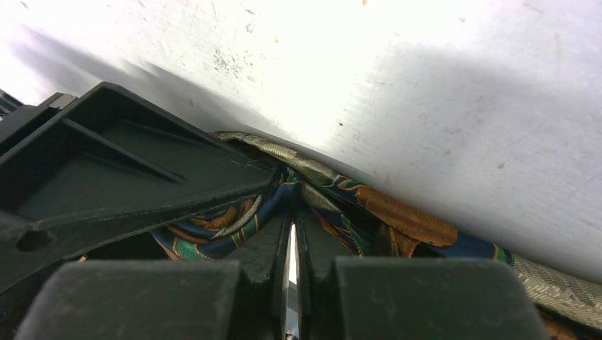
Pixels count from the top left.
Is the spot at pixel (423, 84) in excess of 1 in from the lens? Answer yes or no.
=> Yes
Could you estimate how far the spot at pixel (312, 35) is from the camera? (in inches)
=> 3.1 in
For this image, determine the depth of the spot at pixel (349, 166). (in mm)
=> 111 mm
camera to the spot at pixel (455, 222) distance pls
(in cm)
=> 10.2 cm
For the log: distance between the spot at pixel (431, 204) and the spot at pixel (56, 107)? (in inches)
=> 5.9 in
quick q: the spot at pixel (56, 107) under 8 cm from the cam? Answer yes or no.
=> No
